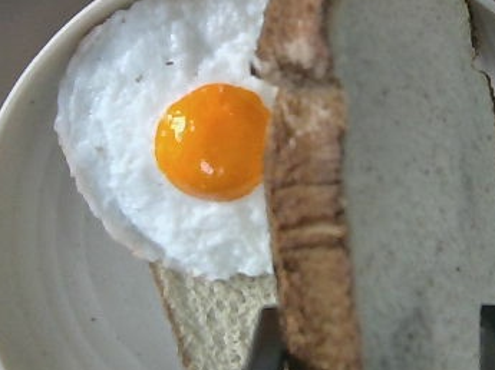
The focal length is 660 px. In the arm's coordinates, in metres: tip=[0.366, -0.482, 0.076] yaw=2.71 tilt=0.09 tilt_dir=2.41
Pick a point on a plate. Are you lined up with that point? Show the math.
Plate: at (72, 324)
Going straight down, the gripper lands at: (386, 348)
Offset right in the picture ≈ -0.095 m
Offset up in the picture ≈ -0.019 m, ignoring height (the point only appears above the landing spot because of the viewpoint)
Picture right, in the arm's axes = (cos(yaw), sin(yaw)) = (cos(2.71), sin(2.71)) = (-0.908, 0.418)
Picture up, in the arm's axes = (-sin(yaw), cos(yaw)) = (-0.418, -0.908)
Move = offset right * picture right + offset up * picture up = -0.095 * (-0.908, 0.418) + (-0.019) * (-0.418, -0.908) = (0.094, -0.022) m
Goal = tip + move = (0.366, -0.482) + (0.094, -0.022) = (0.460, -0.504) m
Length of the move = sqrt(0.094^2 + (-0.022)^2) = 0.097 m
Lined up (within 0.02 m)? 0.097 >= 0.02, so no
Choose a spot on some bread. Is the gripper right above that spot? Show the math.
Bread: at (385, 200)
Going straight down, the gripper lands at: (386, 348)
Offset right in the picture ≈ -0.004 m
Offset up in the picture ≈ 0.044 m
Picture right, in the arm's axes = (cos(yaw), sin(yaw)) = (cos(2.71), sin(2.71)) = (-0.908, 0.418)
Picture up, in the arm's axes = (-sin(yaw), cos(yaw)) = (-0.418, -0.908)
Move = offset right * picture right + offset up * picture up = -0.004 * (-0.908, 0.418) + 0.044 * (-0.418, -0.908) = (-0.015, -0.042) m
Goal = tip + move = (0.366, -0.482) + (-0.015, -0.042) = (0.351, -0.524) m
Length of the move = sqrt((-0.015)^2 + (-0.042)^2) = 0.045 m
Lined up (within 0.02 m)? 0.045 >= 0.02, so no
